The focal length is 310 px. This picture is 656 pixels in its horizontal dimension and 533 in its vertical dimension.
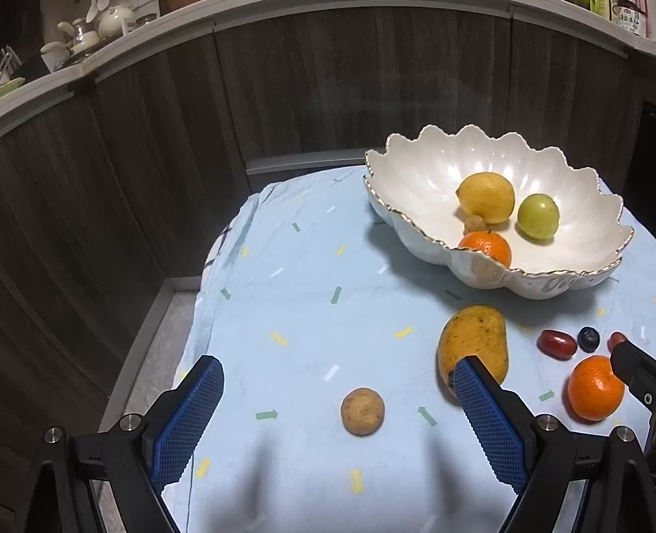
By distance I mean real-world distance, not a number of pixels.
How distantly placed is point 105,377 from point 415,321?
782 millimetres

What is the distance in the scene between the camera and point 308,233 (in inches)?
12.88

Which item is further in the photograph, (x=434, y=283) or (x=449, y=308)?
(x=434, y=283)

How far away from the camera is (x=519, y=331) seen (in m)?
0.207

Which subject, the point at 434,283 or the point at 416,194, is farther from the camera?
the point at 416,194

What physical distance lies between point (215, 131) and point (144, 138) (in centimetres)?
19.7

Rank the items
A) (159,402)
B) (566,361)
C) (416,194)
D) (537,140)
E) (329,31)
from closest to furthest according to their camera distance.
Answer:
(159,402) → (566,361) → (416,194) → (329,31) → (537,140)

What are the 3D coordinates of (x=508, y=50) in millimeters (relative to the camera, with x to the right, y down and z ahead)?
(358, -441, 434)

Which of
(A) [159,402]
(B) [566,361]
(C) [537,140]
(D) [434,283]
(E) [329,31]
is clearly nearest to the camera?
(A) [159,402]

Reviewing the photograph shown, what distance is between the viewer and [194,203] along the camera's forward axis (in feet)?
2.434

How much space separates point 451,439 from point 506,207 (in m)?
0.226

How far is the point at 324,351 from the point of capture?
0.715ft

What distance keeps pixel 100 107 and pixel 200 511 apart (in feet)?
2.775

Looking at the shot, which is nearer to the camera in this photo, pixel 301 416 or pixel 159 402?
pixel 159 402

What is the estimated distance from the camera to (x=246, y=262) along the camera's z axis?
0.298 meters

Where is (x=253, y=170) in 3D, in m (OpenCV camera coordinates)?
(-0.169, -0.220, 0.673)

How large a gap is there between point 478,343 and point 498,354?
15 millimetres

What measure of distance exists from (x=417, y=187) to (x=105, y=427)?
0.876 m

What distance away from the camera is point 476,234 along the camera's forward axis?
231mm

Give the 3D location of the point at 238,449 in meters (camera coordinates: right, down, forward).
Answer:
(-0.057, 0.114, 0.165)

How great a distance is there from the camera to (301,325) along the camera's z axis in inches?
9.35

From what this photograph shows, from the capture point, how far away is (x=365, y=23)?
44.8 centimetres

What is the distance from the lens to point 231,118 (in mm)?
593
